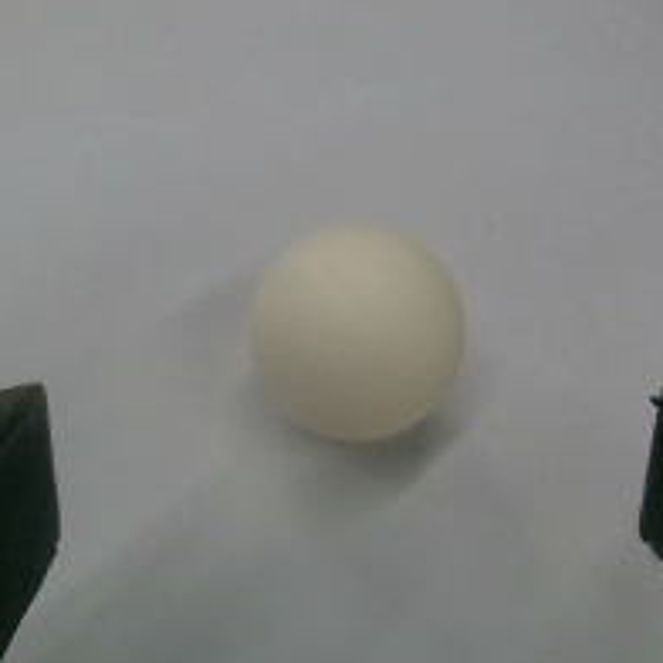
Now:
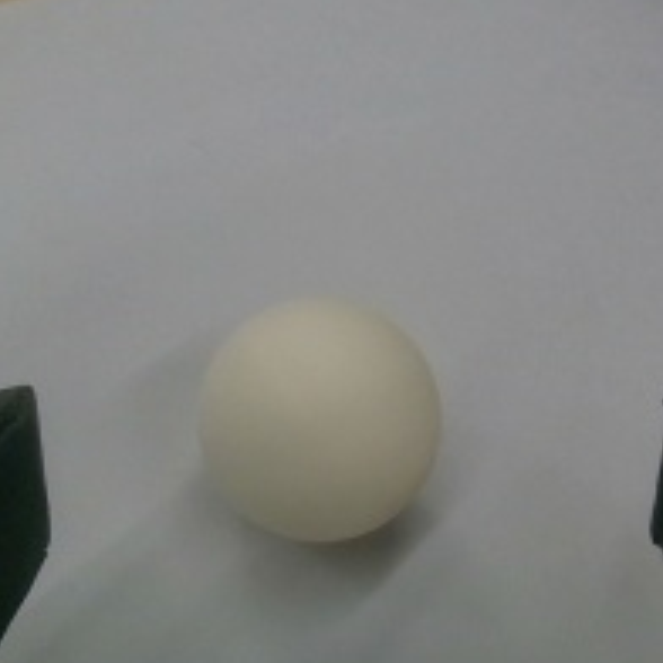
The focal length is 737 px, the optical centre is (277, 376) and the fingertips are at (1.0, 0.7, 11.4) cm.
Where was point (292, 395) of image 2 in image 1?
[337, 306]
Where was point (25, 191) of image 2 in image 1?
[65, 153]
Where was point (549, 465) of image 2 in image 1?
[563, 390]
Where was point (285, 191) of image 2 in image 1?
[314, 149]
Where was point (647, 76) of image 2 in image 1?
[654, 45]
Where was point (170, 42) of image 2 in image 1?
[199, 15]
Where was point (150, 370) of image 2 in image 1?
[194, 309]
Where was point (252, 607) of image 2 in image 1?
[295, 504]
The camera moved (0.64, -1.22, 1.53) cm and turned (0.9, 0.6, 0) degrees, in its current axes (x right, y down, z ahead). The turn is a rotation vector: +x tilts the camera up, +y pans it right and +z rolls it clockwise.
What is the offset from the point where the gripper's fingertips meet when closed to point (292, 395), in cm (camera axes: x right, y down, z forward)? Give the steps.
Same point in image 1: (337, 306)
Lens distortion: small
Corrected for the turn = (337, 306) rotated by (-0.9, -0.6, 0) degrees = (329, 318)
Shift in y = 318 - 395 = -77 px
Pixels from centre = 318 - 376 = -58 px
Depth = (focal length * move down - pixels from centre * move ahead) / shift = (737 * (-1.22) - (-58) * 1.53) / (-77) = (-899.14 - (-88.74)) / (-77) = -810.4 / (-77) = 10.5 cm
Right of the camera = (x - centre x) * depth / focal length = (292 - 277) * 10.5 / 737 = 0.2 cm
Down from the camera = (y - centre y) * depth / focal length = (395 - 376) * 10.5 / 737 = 0.3 cm
From the fingertips = (right, down, depth) - fingertips = (0.2, 0.3, 10.5) - (1.0, 0.7, 11.4) = (-0.8, -0.4, -0.9) cm
Between the fingers? yes
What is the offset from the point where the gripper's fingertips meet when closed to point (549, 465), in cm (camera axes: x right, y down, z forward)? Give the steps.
Same point in image 1: (563, 390)
Lens distortion: small
Corrected for the turn = (563, 390) rotated by (-0.9, -0.6, 0) degrees = (554, 402)
Shift in y = 402 - 465 = -63 px
Pixels from centre = 402 - 376 = 26 px
Depth = (focal length * move down - pixels from centre * move ahead) / shift = (737 * (-1.22) - 26 * 1.53) / (-63) = (-899.14 - 39.78) / (-63) = -938.92 / (-63) = 14.9 cm
Right of the camera = (x - centre x) * depth / focal length = (549 - 277) * 14.9 / 737 = 5.5 cm
Down from the camera = (y - centre y) * depth / focal length = (465 - 376) * 14.9 / 737 = 1.8 cm
From the fingertips = (right, down, depth) - fingertips = (5.5, 1.8, 14.9) - (1.0, 0.7, 11.4) = (4.5, 1.1, 3.5) cm
Between the fingers? no
